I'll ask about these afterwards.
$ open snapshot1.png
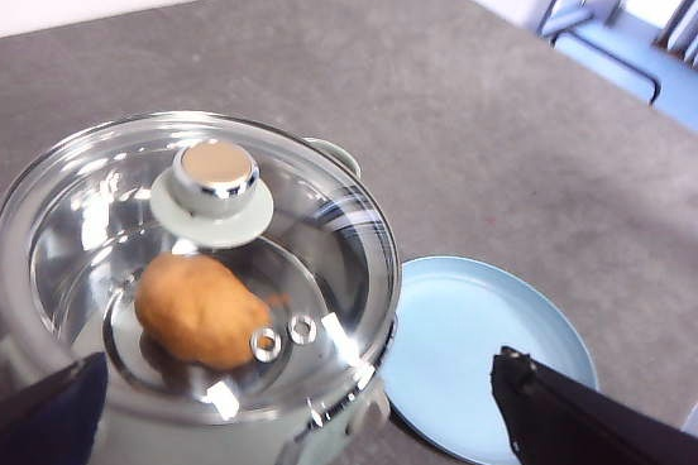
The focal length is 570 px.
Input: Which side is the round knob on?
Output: left
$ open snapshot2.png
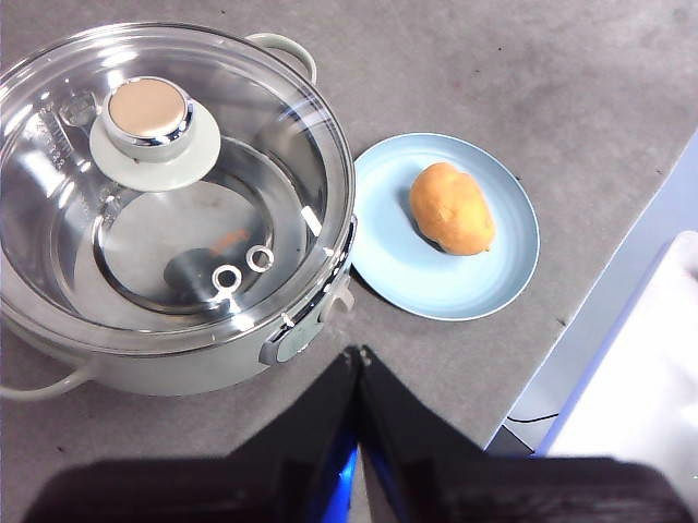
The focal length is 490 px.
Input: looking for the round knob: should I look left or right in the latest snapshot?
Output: left
